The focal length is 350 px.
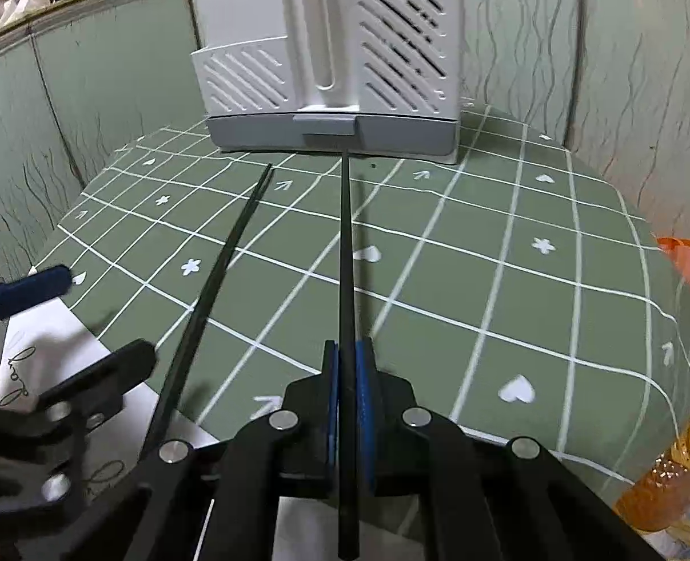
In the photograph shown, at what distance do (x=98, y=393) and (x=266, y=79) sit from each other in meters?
0.27

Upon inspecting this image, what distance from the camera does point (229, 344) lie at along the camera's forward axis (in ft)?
0.54

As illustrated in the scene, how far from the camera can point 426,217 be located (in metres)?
0.22

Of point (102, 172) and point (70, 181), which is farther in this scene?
point (70, 181)

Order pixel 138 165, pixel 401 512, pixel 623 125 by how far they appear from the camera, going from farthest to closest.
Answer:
1. pixel 623 125
2. pixel 138 165
3. pixel 401 512

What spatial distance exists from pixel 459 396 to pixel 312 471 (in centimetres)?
8.7

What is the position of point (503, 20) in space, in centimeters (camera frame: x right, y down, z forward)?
(26.9, -43.3, 42.8)

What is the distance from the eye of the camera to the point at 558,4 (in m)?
0.35

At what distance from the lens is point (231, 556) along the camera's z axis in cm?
4.3

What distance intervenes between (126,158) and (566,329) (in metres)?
0.47

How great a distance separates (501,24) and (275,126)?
1.524ft

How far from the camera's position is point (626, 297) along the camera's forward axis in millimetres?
152

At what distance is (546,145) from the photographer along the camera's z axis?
0.972 ft

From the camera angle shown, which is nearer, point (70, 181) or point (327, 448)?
point (327, 448)

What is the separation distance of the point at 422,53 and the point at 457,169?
0.10 meters

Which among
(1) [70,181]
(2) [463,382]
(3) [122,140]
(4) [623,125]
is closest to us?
(2) [463,382]

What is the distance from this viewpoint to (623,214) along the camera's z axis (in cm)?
20.5

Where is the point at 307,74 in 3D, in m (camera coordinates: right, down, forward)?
(-0.031, -0.169, 0.254)

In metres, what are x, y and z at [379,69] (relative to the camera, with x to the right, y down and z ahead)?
(0.026, -0.157, 0.229)

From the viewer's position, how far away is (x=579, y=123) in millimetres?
470

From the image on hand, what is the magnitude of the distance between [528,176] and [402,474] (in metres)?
0.27

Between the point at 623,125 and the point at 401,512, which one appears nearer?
the point at 401,512

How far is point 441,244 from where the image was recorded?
0.656 ft
